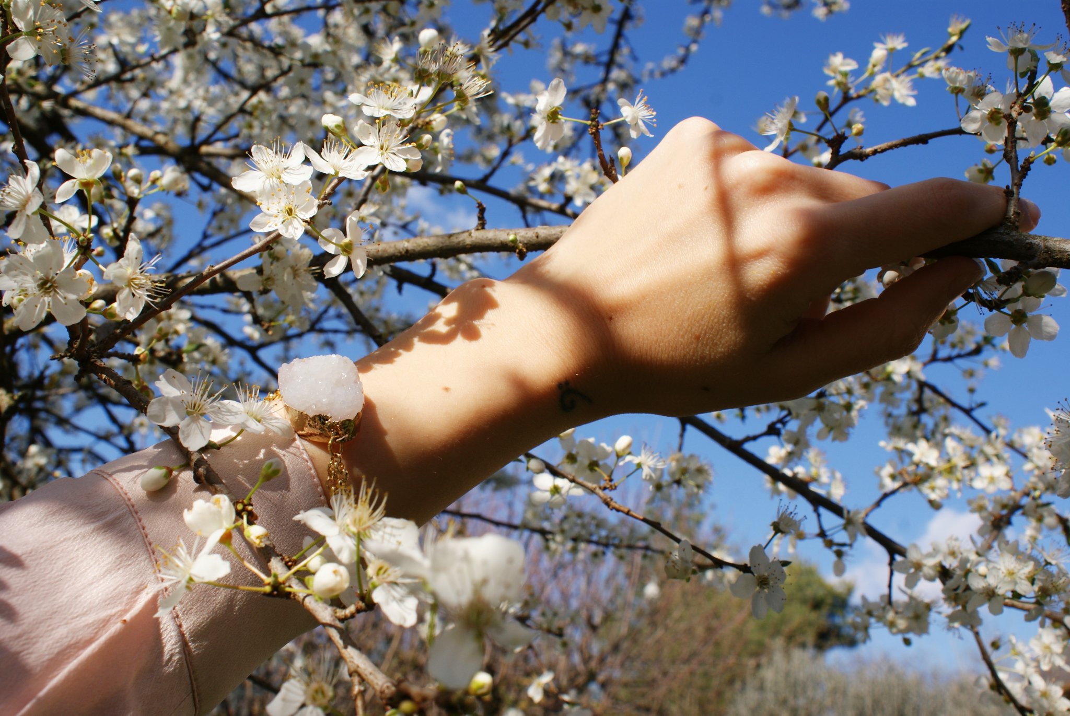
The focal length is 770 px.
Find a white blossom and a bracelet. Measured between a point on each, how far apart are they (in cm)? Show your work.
White blossom: at (187, 408), depth: about 26.3 cm
Bracelet: at (324, 407), depth: about 26.1 cm
Gap in the image plane: about 4.7 cm
Depth gap = 26.3 - 26.1 = 0.2 cm
Distance = sqrt(gap in the image plane^2 + depth gap^2) = sqrt(4.7^2 + 0.2^2) = 4.7 cm
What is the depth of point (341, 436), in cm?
26.4
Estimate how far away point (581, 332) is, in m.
0.29
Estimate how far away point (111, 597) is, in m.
0.23
